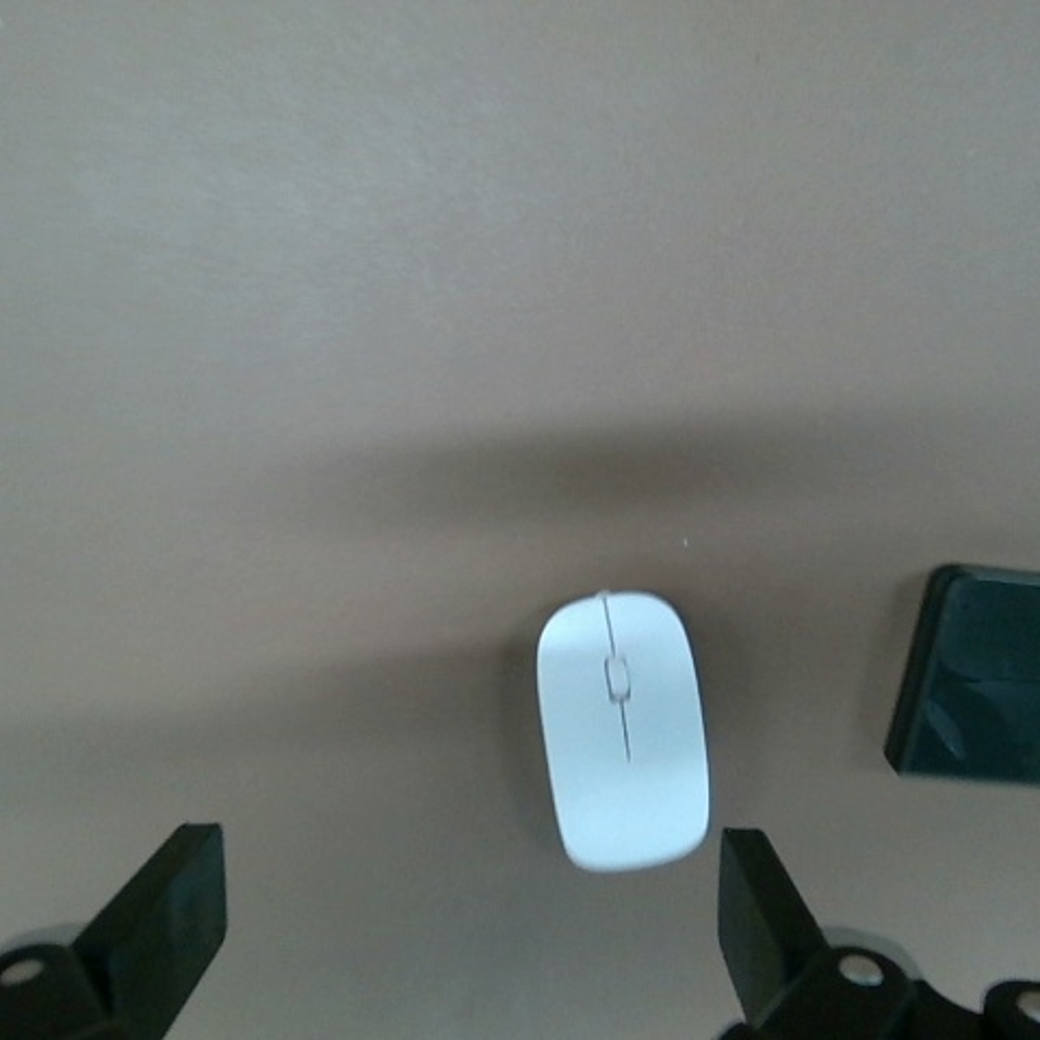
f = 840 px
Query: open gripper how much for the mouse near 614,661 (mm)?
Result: Looks like 60 mm.
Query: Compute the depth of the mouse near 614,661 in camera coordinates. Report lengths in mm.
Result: 307 mm.
